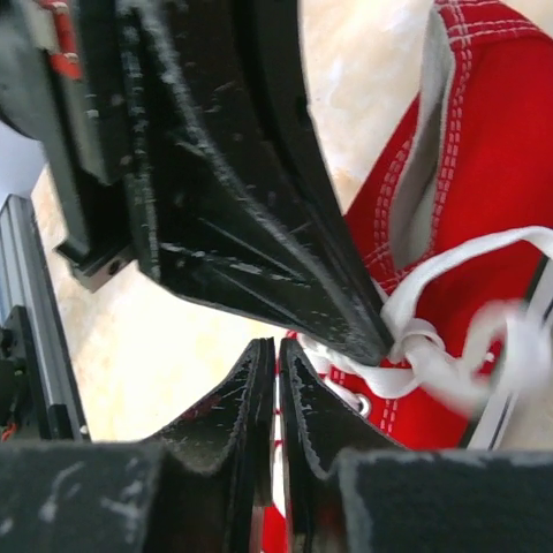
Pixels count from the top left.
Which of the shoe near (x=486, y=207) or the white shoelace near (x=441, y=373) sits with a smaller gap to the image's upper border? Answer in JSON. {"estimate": "the shoe"}
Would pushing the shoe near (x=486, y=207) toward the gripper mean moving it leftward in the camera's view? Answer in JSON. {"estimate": "yes"}
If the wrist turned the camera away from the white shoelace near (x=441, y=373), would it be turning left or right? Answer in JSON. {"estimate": "left"}
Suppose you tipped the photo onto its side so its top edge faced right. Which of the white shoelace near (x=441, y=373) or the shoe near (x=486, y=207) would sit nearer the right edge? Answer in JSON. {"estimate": "the shoe"}
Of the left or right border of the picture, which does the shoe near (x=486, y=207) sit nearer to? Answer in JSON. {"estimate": "right"}
